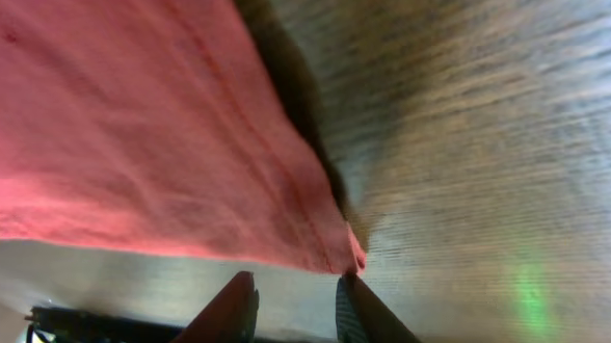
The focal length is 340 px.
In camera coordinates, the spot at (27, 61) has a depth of 7.1 cm.
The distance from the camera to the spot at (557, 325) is 9.9 cm.
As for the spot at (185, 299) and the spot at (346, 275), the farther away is the spot at (185, 299).
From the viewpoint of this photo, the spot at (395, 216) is 8.1 cm away.
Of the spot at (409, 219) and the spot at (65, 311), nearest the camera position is the spot at (409, 219).
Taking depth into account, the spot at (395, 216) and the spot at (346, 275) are 2.2 cm apart.
